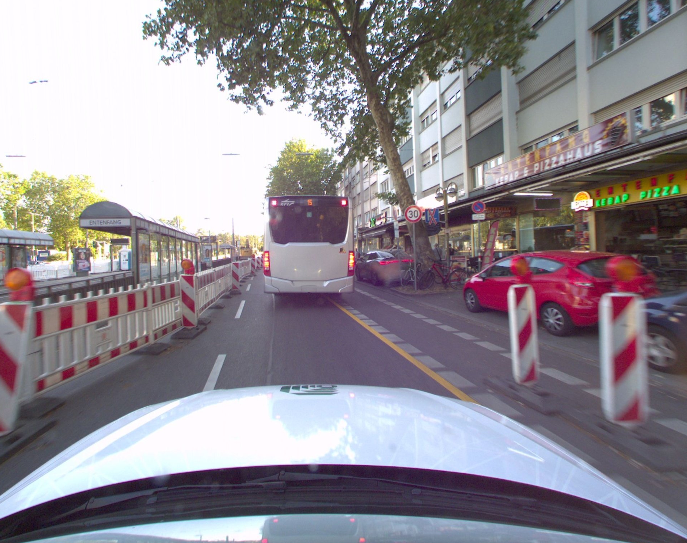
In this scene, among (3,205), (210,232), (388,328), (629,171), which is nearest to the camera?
(388,328)

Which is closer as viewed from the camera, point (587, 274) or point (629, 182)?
point (587, 274)

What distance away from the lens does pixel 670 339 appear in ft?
15.3

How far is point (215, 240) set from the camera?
33791 millimetres

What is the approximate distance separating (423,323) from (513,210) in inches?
428

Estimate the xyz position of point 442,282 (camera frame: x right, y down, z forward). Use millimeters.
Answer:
(3377, 347, 12739)

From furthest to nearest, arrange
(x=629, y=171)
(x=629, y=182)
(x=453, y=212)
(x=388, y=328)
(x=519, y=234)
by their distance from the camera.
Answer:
(x=453, y=212)
(x=519, y=234)
(x=629, y=182)
(x=629, y=171)
(x=388, y=328)

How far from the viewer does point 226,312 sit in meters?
8.84

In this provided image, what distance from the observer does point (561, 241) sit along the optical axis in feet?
53.0

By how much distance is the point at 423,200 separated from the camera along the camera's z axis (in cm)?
2140

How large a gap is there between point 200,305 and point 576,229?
13.0m

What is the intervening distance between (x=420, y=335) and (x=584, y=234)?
9.63 metres

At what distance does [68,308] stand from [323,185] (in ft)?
138

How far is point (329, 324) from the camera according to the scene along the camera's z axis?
7.50 m

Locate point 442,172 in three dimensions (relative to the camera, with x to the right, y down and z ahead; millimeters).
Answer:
(6233, -6305, 23067)

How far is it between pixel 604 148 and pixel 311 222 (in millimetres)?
7874

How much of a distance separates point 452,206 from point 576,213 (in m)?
5.32

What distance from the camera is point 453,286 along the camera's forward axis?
12.8 m

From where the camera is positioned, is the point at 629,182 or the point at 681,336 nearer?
the point at 681,336

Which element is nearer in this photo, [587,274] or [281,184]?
[587,274]

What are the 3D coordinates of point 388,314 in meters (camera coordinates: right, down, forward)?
(1.07, 1.04, 8.97)

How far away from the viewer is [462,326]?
7586mm

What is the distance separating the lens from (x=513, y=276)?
7.57 m
